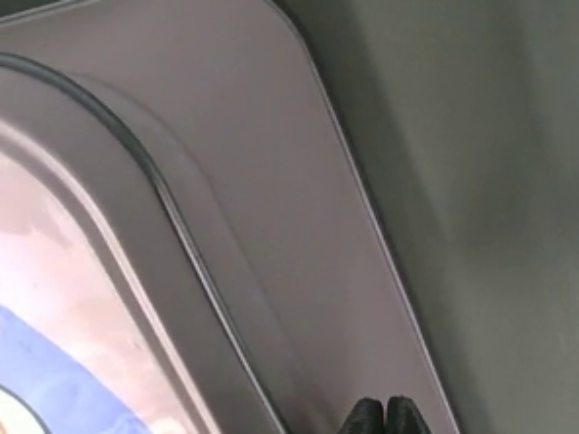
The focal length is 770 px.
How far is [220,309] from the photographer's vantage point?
0.383 feet

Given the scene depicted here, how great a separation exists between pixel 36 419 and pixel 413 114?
0.09 m

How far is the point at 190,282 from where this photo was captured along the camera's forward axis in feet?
0.37

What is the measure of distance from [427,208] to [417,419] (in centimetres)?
5.3

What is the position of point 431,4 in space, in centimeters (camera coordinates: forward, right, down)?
(13.6, 2.5, -3.7)

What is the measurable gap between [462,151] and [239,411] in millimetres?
68

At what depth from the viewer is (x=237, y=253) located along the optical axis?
0.12m

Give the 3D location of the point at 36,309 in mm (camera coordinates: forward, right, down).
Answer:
(120, -37, 14)

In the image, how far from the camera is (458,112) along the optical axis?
145 mm

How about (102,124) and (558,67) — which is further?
(558,67)

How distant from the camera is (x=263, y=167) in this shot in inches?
5.19

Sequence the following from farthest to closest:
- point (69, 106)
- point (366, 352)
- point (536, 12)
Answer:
point (366, 352) > point (536, 12) > point (69, 106)

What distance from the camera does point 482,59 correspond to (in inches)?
5.41

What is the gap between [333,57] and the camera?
0.15 metres

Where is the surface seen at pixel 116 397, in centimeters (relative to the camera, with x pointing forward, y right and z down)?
(12.6, -2.8, 2.9)

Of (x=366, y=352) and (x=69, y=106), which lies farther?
(x=366, y=352)

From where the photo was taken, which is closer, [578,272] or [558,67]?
[558,67]

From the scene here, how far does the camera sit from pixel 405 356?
17.0 centimetres

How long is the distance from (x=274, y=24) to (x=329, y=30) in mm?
10

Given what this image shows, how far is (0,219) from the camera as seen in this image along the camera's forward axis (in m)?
0.11

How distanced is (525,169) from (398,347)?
49mm

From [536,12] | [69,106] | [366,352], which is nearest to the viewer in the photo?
[69,106]

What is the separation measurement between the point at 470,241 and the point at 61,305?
0.280 feet
